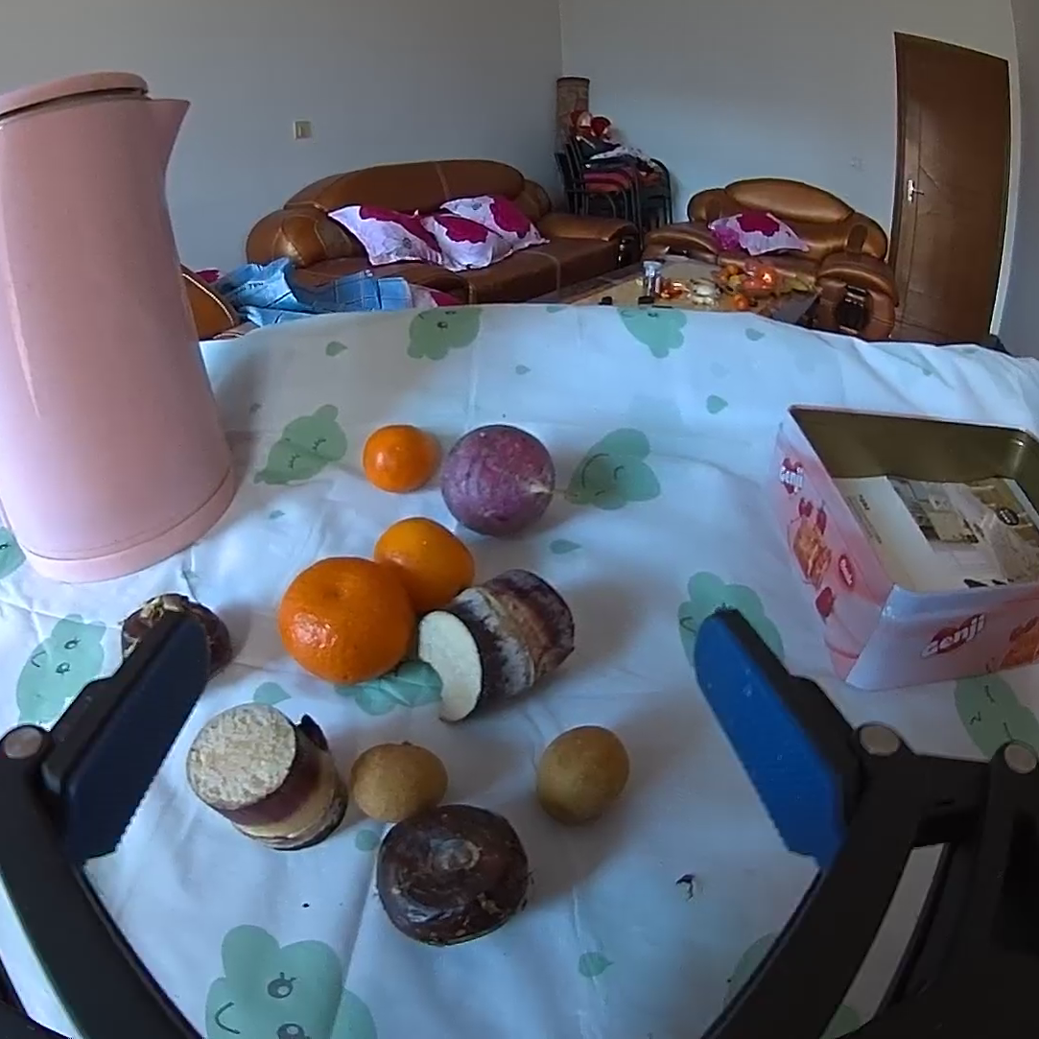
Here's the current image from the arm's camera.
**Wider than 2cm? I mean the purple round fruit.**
yes

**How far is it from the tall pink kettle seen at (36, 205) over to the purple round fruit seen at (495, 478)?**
23.2cm

